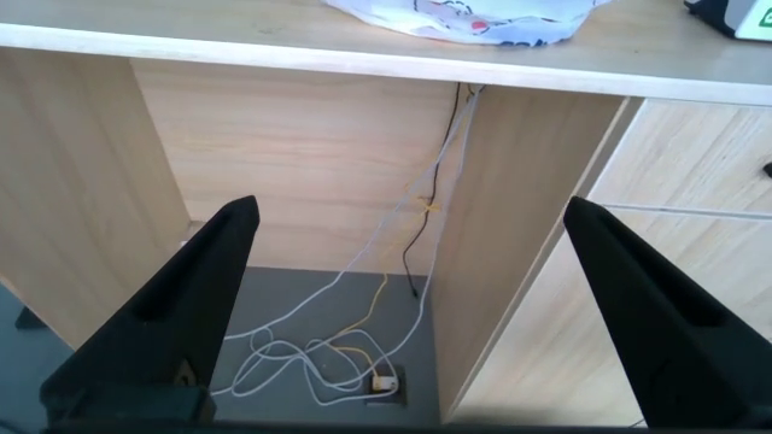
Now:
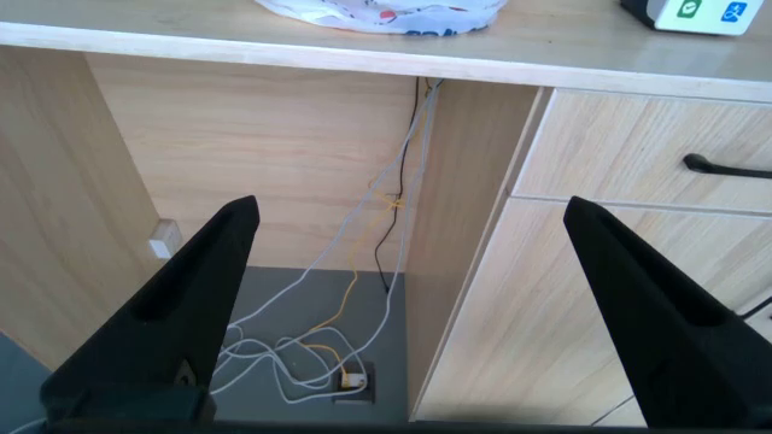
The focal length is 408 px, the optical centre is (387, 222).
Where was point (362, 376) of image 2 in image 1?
[393, 379]
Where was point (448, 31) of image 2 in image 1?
[539, 42]
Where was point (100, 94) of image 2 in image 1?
[142, 98]
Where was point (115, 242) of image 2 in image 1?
[153, 244]
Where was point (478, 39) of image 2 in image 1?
[566, 49]
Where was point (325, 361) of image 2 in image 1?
[355, 363]
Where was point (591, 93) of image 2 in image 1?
[681, 103]
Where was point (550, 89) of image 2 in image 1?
[640, 99]
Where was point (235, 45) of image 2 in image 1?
[340, 55]
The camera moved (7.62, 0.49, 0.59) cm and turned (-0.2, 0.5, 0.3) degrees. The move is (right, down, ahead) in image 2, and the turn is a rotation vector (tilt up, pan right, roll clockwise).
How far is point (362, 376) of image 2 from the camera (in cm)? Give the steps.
Match in image 1: (393, 379)
Lens distortion: small
Without the rotation = (393, 379) rotated by (0.2, -0.5, -0.3) degrees = (390, 377)
Parallax in x = 390 − 362 = 28 px
Pixels from centre = 390 − 387 = 3 px
Depth = (focal length × move right − pixels from centre × move ahead) ÷ parallax = (408 × 7.62 − 3 × 0.59) ÷ 28 = (3108.96 − 1.77) ÷ 28 = 3107.19 ÷ 28 = 111.0 cm
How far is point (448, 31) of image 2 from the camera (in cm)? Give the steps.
Match in image 1: (539, 42)
Lens distortion: small
Without the rotation = (539, 42) rotated by (0.2, -0.5, -0.3) degrees = (534, 40)
Parallax in x = 534 − 448 = 86 px
Pixels from centre = 534 − 387 = 147 px
Depth = (focal length × move right − pixels from centre × move ahead) ÷ parallax = (408 × 7.62 − 147 × 0.59) ÷ 86 = (3108.96 − 86.73) ÷ 86 = 3022.23 ÷ 86 = 35.1 cm
